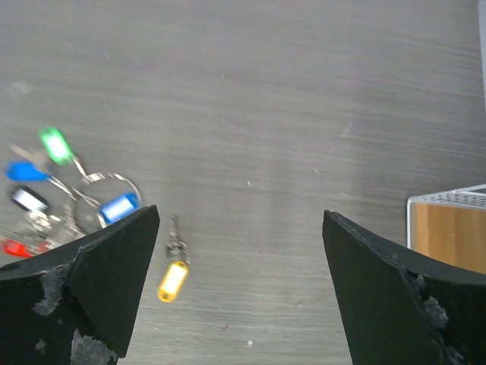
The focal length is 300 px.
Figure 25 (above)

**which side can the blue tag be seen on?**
Left

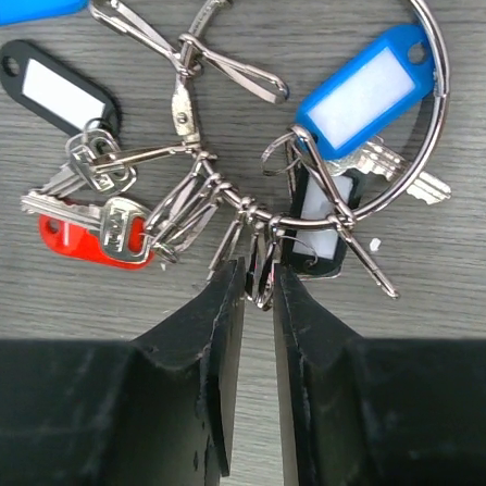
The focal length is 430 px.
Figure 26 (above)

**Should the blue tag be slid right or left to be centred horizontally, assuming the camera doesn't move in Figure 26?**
Left

